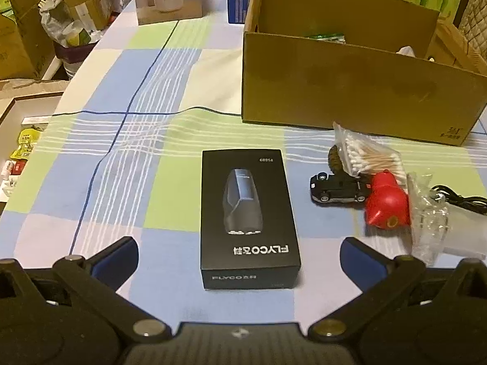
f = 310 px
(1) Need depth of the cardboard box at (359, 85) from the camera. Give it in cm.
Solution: 32.6 centimeters.
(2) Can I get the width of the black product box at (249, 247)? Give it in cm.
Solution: 7.8 centimeters.
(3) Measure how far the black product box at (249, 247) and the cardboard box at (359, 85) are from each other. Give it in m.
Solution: 0.221 meters.
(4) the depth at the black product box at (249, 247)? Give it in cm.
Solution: 23.7 centimeters.
